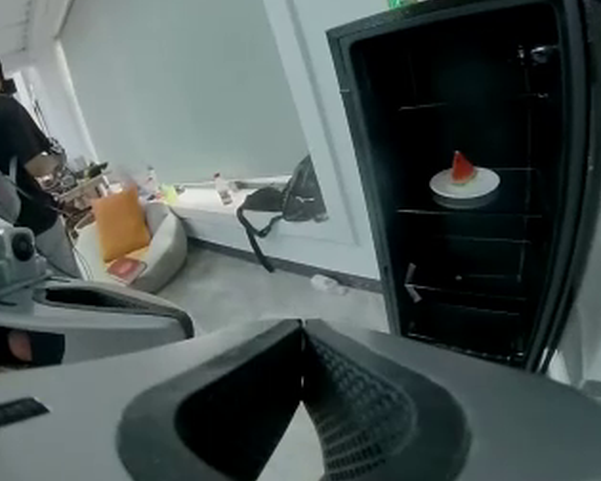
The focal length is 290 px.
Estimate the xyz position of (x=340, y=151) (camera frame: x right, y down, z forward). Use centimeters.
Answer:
(14.2, -31.1, 97.6)

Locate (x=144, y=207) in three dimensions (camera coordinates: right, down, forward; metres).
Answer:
(-1.196, -0.221, 2.051)

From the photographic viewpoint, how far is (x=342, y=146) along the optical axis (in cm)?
95.5

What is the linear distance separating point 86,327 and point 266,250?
1555 millimetres

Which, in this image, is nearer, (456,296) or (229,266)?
(456,296)

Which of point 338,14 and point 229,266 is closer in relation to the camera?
point 338,14

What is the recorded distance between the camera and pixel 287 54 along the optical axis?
2.756 feet

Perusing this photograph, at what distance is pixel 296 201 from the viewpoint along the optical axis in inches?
50.70

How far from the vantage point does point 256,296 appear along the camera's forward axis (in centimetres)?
158.4

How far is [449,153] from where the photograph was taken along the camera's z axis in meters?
0.70

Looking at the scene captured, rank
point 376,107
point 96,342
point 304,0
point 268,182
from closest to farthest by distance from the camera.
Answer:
point 96,342
point 376,107
point 304,0
point 268,182

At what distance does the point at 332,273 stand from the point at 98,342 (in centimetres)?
133.8

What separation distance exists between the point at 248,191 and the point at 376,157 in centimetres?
118.2

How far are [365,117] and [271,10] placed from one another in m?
0.65

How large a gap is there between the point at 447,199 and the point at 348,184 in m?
0.49

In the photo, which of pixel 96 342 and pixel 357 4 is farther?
pixel 357 4

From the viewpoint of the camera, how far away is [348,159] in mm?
977

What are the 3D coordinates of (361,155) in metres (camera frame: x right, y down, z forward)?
(0.114, -0.156, 0.511)

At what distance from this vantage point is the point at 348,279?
4.532 feet

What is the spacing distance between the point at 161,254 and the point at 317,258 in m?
1.07

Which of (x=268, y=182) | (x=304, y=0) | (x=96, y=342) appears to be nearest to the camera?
(x=96, y=342)

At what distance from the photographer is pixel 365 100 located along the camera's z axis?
0.46m

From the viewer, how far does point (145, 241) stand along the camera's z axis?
197.7 cm
